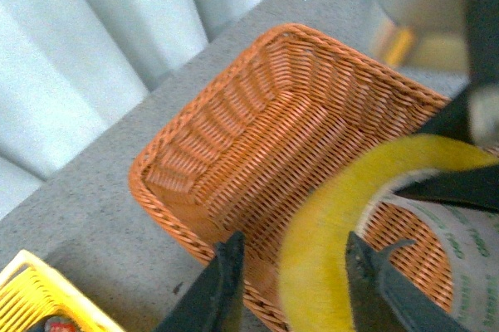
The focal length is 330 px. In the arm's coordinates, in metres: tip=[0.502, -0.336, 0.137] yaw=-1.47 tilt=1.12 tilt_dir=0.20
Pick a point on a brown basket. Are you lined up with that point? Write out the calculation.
Brown basket: at (302, 103)
Going straight down, the gripper lands at: (296, 260)
Offset right in the picture ≈ 0.008 m
Offset up in the picture ≈ 0.237 m
Picture right, in the arm's axes = (cos(yaw), sin(yaw)) = (cos(-1.47), sin(-1.47)) = (0.101, -0.995)
Picture up, in the arm's axes = (-sin(yaw), cos(yaw)) = (0.995, 0.101)
Move = offset right × picture right + offset up × picture up = 0.008 × (0.101, -0.995) + 0.237 × (0.995, 0.101) = (0.237, 0.016) m
Goal = tip + move = (0.502, -0.336) + (0.237, 0.016) = (0.739, -0.320) m
Distance to move = √(0.237² + 0.016²) = 0.238 m
Lined up (within 0.02 m)? 0.238 ≥ 0.02, so no
